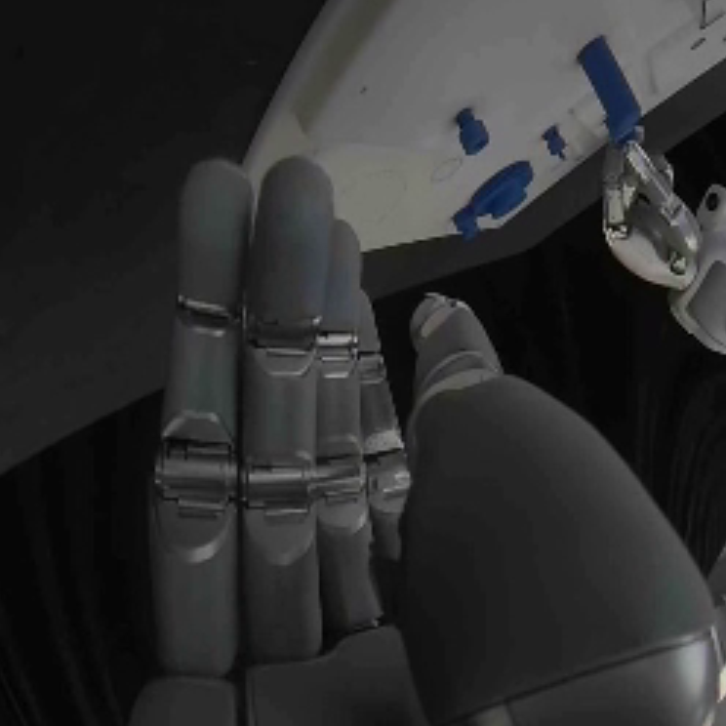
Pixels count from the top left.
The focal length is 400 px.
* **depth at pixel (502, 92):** 0.16 metres
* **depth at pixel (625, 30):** 0.14 metres
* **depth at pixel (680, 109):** 0.35 metres
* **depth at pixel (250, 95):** 0.12 metres
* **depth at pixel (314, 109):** 0.12 metres
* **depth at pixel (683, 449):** 0.95 metres
